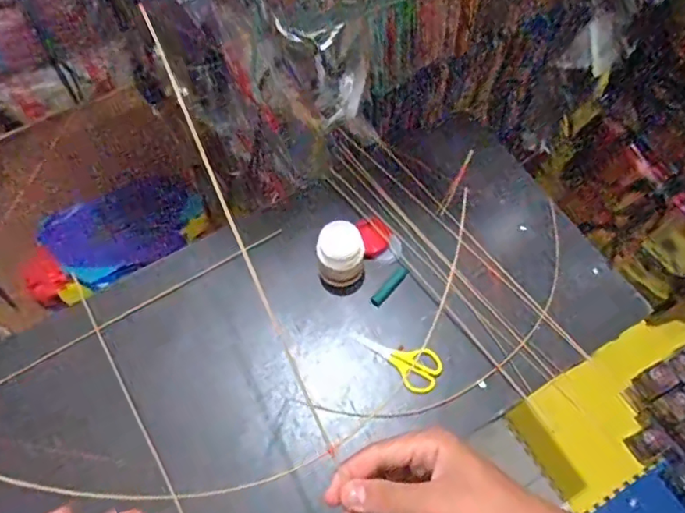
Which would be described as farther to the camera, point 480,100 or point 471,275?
point 480,100

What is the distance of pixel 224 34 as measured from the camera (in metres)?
1.040

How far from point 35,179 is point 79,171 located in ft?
0.332

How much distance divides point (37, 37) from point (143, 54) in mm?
254

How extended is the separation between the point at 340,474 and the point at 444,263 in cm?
41.1

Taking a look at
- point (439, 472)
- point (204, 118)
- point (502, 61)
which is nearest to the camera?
point (439, 472)

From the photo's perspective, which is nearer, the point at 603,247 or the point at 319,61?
the point at 319,61

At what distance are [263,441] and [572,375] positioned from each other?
3.285 ft

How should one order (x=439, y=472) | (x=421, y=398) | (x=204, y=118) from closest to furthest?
1. (x=439, y=472)
2. (x=421, y=398)
3. (x=204, y=118)

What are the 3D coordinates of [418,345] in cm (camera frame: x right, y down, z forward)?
(9.4, 11.1, 69.3)

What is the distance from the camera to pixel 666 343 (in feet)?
4.339

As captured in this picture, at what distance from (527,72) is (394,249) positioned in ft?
2.009

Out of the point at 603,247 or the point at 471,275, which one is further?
the point at 603,247

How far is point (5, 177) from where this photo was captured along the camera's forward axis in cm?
127.6

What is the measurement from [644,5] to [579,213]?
51.4 centimetres

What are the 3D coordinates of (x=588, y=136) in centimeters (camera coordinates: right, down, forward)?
(59.4, -29.1, 135.3)

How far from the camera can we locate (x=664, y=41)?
1105mm

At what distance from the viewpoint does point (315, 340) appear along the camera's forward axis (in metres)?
0.696

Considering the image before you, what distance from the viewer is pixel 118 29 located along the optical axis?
4.766ft

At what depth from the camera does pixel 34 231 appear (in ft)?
4.281

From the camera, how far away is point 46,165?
1.335 meters

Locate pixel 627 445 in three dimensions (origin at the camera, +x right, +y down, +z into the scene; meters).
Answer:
(0.671, 0.445, 1.319)

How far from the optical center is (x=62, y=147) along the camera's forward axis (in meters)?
1.357
